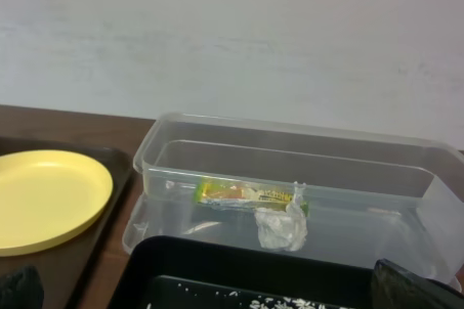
Input: Horizontal alignment with the plate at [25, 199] requires moving which way, left or right?
a. left
b. right
Output: a
Input: Robot, how far forward along the approach axis is the plate from your fingertips?
a. 0.130 m
b. 0.257 m
Output: b
